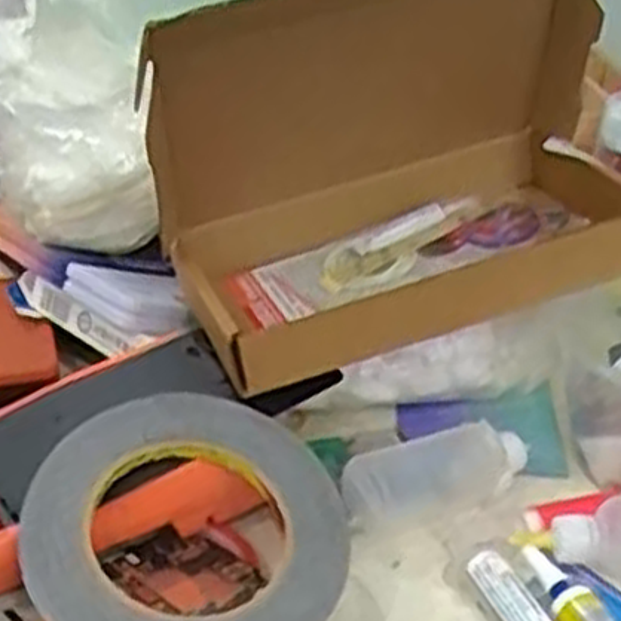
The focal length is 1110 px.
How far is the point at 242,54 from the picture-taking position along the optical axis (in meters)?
0.469

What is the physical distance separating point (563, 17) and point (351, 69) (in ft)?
0.340

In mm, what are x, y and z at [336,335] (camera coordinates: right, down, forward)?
(11, 11, 474)

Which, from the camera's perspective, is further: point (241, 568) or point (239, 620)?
point (241, 568)

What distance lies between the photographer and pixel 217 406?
0.473 m

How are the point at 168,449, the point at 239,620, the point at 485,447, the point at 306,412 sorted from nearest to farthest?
the point at 239,620 < the point at 168,449 < the point at 485,447 < the point at 306,412

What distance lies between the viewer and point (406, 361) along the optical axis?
54.3 cm

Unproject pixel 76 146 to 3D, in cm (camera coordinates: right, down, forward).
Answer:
(-12.2, -8.6, 57.8)

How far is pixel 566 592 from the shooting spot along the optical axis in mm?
450

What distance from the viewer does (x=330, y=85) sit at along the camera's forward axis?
0.513 m

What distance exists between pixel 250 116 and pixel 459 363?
15.7 cm

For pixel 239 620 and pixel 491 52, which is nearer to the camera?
pixel 239 620

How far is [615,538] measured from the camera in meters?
0.467

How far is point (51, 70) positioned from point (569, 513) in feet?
1.229

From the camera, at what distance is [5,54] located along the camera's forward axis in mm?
633

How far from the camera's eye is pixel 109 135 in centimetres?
57.5

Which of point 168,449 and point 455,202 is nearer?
point 168,449

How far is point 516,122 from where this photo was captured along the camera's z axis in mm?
580

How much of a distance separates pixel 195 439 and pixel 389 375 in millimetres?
127

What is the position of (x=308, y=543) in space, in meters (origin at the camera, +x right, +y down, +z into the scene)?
(-0.001, 0.090, 0.425)

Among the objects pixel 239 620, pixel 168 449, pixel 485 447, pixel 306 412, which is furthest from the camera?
pixel 306 412

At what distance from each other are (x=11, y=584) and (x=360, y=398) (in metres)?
0.200

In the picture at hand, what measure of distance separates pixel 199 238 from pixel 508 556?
21.7 cm
